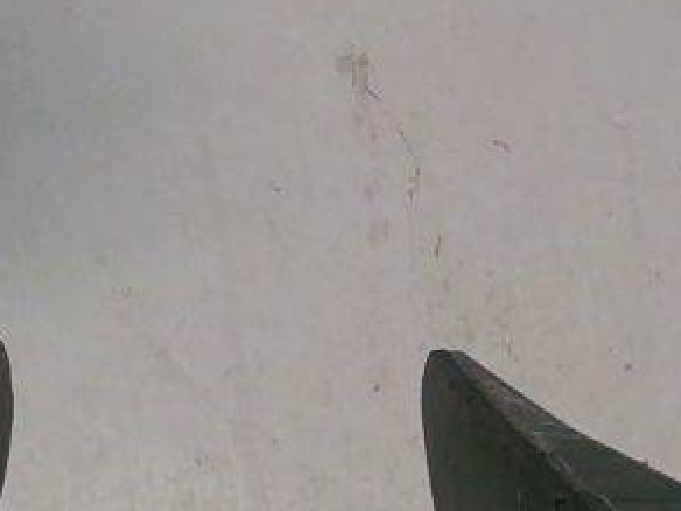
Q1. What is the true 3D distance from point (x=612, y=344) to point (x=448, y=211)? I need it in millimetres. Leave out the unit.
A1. 83

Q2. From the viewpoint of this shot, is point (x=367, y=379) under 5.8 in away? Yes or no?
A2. No.

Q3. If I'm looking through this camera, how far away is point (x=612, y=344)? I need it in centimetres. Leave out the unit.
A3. 32

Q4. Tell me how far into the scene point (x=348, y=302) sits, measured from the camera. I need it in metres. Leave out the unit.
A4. 0.25

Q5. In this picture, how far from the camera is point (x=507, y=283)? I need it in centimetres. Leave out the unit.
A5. 29

